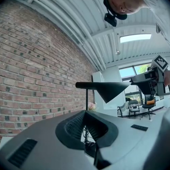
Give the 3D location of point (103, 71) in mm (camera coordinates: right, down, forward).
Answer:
(1055, -796, 2854)

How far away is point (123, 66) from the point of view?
244.2 centimetres

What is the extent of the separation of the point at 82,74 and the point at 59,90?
75.2 centimetres

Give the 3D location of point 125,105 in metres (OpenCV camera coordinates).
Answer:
(1.447, 0.735, 1.531)

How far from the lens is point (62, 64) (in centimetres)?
74.7

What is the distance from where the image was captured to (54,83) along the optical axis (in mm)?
595

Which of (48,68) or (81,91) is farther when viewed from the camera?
(81,91)

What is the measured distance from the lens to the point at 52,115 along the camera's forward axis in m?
0.48

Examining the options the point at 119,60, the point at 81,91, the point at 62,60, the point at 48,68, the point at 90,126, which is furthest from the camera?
the point at 119,60

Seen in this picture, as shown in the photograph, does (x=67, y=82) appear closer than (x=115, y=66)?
Yes

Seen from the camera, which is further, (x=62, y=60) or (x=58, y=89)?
(x=62, y=60)

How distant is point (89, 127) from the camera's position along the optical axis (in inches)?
3.35

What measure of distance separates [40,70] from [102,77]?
180.0cm

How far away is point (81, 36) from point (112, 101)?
107.83 inches

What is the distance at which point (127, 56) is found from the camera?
206.3 centimetres

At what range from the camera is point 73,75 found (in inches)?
36.77

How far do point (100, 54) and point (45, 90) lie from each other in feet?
8.04

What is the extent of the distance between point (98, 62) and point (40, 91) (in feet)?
7.06

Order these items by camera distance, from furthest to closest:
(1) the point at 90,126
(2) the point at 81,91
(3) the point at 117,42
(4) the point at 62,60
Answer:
(3) the point at 117,42 → (2) the point at 81,91 → (4) the point at 62,60 → (1) the point at 90,126

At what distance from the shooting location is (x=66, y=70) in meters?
0.80

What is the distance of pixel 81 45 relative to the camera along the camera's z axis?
4.505ft

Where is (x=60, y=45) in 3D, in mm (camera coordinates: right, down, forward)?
(-432, -696, 735)

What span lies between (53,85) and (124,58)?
11.058 feet
